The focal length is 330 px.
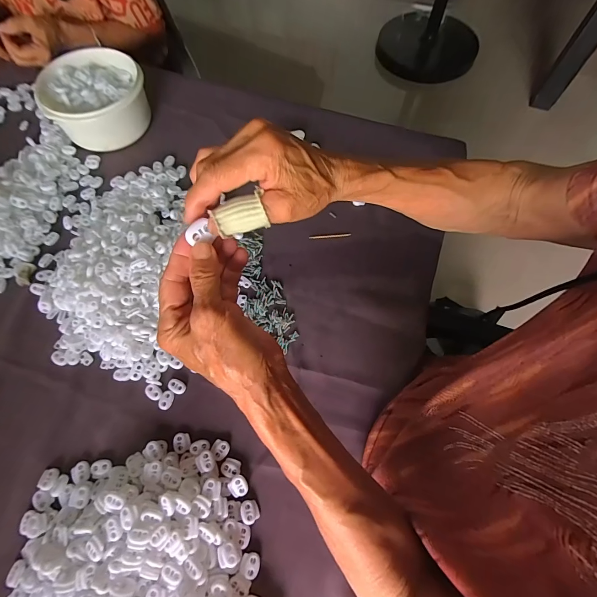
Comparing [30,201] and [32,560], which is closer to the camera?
[32,560]

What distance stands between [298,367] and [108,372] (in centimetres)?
23.9

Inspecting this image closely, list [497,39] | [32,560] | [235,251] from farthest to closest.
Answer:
[497,39], [32,560], [235,251]

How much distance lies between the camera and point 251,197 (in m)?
0.226

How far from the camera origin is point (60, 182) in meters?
0.517

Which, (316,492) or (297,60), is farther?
(297,60)

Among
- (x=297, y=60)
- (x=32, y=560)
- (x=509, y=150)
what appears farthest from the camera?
(x=297, y=60)

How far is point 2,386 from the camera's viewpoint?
0.388 metres

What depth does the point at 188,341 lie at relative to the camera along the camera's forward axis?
0.699 feet

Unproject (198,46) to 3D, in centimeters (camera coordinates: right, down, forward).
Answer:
(-60.6, -151.2, 203.6)

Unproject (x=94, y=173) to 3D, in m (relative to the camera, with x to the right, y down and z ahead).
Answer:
(-0.330, -0.201, 0.532)

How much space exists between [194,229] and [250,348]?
0.303 feet

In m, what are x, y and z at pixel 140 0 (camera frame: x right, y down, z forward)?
(-0.310, -0.580, 0.661)

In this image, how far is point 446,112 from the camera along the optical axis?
1578mm

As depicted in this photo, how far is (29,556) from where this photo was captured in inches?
12.17

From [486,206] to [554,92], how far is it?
1.370 meters

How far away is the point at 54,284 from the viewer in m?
0.432

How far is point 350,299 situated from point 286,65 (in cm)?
216.8

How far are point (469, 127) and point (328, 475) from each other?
73.26 inches

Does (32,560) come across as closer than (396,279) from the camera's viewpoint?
Yes

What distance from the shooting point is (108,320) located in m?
0.408

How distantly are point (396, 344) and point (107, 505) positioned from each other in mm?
370

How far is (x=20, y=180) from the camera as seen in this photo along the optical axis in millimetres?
493
